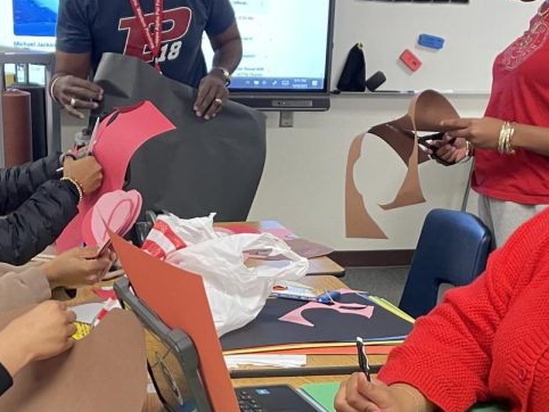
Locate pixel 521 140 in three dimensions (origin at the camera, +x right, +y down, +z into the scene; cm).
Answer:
(64, -16, 250)

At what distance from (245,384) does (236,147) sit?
3.88ft

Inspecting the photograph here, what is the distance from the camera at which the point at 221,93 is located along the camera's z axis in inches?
104

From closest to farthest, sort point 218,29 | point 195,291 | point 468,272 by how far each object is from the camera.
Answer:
point 195,291 < point 468,272 < point 218,29

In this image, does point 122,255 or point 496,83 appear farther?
point 496,83

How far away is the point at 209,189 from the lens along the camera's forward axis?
2594mm

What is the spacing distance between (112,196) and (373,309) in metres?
0.72

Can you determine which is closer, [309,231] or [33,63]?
[33,63]

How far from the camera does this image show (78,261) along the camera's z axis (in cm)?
194

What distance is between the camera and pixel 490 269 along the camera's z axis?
1.66 metres

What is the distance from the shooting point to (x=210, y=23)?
3.43 meters

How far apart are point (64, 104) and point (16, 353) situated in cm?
153

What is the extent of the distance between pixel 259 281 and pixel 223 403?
0.94 m

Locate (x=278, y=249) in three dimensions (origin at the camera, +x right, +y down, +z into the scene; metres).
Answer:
(0.01, 0.11, 2.39)

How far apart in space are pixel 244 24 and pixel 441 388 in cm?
347

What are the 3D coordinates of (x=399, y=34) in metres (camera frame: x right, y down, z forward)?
(0.63, -0.86, 4.95)

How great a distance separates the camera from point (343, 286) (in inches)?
91.7

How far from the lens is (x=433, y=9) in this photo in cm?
496

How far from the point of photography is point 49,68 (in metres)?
3.15

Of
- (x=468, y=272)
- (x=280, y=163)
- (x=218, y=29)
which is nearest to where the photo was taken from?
(x=468, y=272)

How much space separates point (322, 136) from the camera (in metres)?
5.01

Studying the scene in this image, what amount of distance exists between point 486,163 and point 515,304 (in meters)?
1.22
